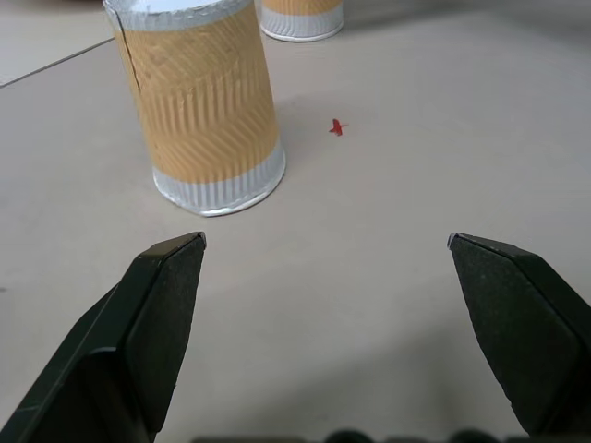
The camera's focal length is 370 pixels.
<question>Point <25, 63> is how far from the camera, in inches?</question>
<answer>Roughly 11.1 inches</answer>
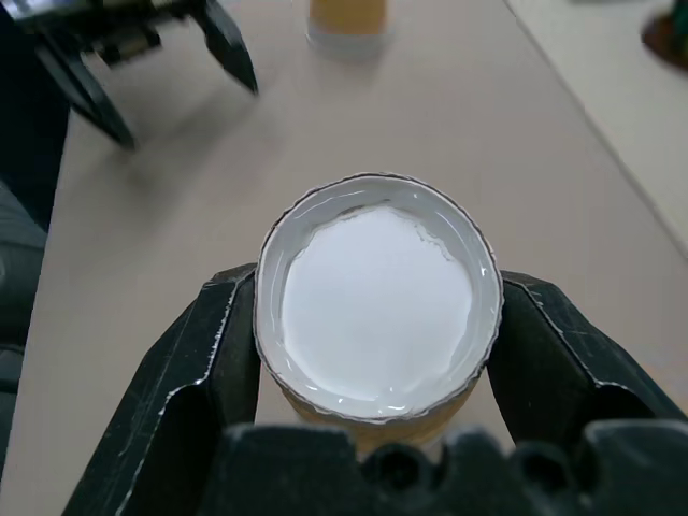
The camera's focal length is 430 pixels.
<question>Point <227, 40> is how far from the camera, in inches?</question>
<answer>Roughly 9.5 inches</answer>
